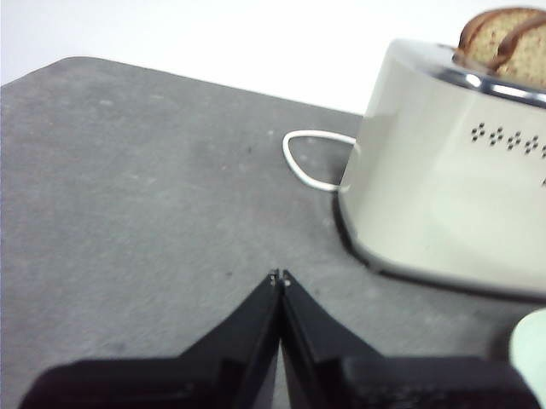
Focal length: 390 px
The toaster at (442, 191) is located 20.9 cm from the end effector's fingertips.
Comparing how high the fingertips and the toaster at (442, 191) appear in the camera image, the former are lower.
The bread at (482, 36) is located 31.8 cm from the end effector's fingertips.
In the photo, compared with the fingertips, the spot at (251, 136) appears higher.
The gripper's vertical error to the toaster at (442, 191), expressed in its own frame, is 2.2 cm down.
